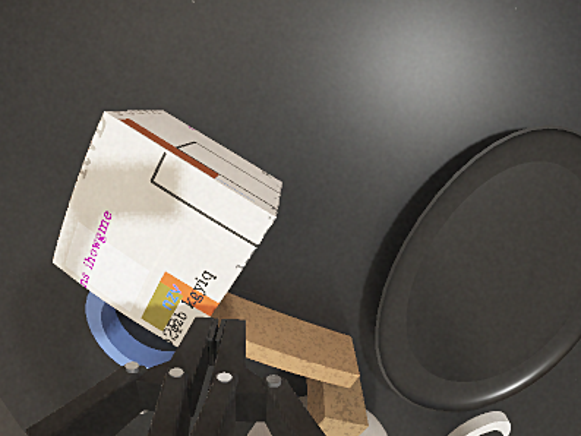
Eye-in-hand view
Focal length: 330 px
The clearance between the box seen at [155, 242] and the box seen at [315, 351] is 0.4 cm.
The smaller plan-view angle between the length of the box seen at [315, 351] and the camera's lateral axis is 23 degrees.
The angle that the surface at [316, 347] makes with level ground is 90 degrees.
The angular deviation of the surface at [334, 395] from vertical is 0 degrees.
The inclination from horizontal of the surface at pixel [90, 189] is 0 degrees.
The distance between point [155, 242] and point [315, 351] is 13.3 cm.
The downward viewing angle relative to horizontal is 72 degrees.
